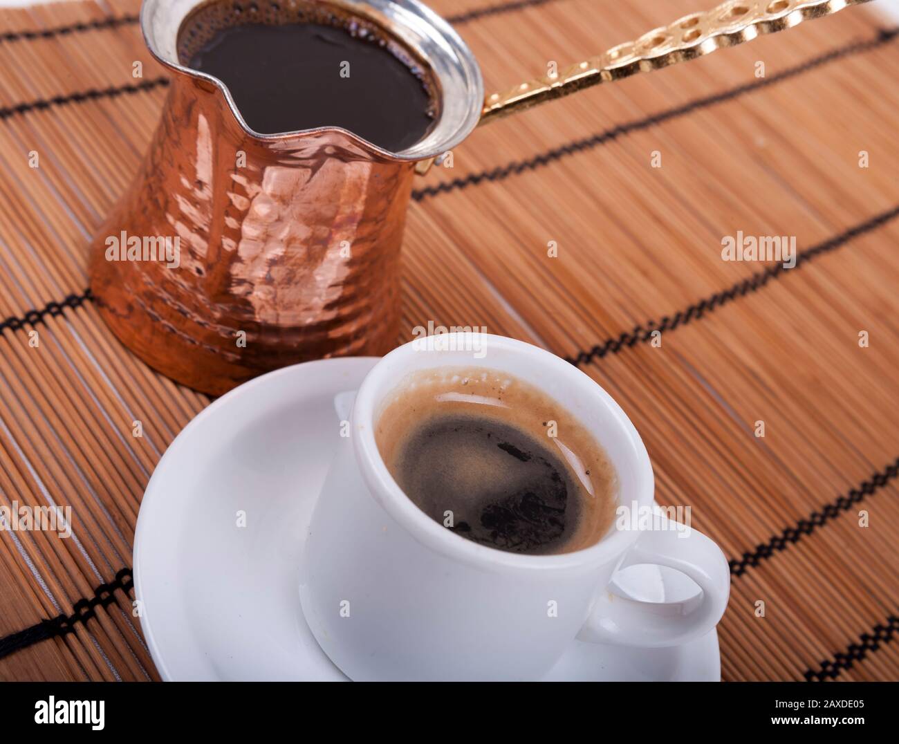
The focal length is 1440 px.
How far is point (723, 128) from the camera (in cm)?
44.5
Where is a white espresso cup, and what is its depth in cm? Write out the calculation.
Location: (468, 585)
Opposite edges: (306, 542), (724, 560)
Size in pixels = √((724 - 306)² + (560 - 542)²) = 418 px
True size ≈ 7.9 cm
Depth = focal length · true size / size in pixels = 1440 · 7.9 / 418 = 27.2 cm
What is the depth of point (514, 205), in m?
0.406
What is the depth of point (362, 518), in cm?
26.7
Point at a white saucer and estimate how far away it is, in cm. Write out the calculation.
Location: (255, 561)
Opposite edges: (143, 503), (718, 664)
Size in pixels = √((718 - 143)² + (664 - 503)²) = 597 px
True size ≈ 12.4 cm
Depth = focal length · true size / size in pixels = 1440 · 12.4 / 597 = 29.9 cm
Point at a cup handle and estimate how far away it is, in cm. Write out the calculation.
Location: (664, 615)
Opposite edges: (590, 642), (719, 548)
Size in pixels = √((719 - 590)² + (642 - 548)²) = 160 px
True size ≈ 3.1 cm
Depth = focal length · true size / size in pixels = 1440 · 3.1 / 160 = 27.9 cm
